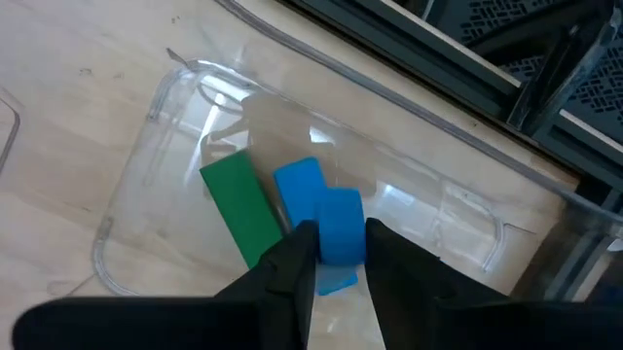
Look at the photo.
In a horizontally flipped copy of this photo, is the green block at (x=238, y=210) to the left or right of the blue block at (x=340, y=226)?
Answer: right
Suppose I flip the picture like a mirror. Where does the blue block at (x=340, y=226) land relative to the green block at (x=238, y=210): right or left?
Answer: left
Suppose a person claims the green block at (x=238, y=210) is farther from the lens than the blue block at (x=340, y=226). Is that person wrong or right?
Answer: right
